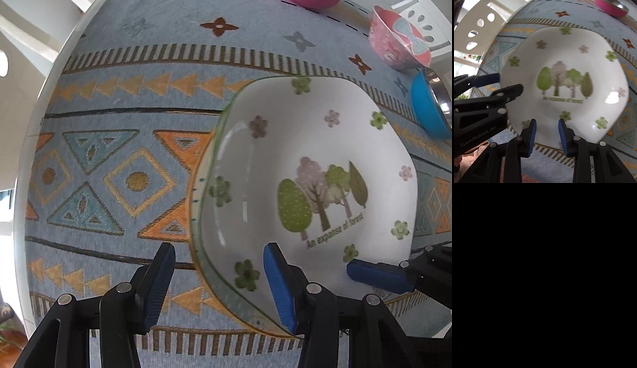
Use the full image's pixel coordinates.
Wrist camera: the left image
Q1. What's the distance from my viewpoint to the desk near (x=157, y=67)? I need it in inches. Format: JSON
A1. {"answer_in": 6.9}

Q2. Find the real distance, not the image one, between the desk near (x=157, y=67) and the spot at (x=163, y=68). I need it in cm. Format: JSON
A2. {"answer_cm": 0.5}

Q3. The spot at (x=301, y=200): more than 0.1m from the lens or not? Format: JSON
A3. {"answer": true}

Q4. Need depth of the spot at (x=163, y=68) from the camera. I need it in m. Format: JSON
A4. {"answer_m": 0.176}

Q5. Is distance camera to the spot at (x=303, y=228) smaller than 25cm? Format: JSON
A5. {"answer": true}

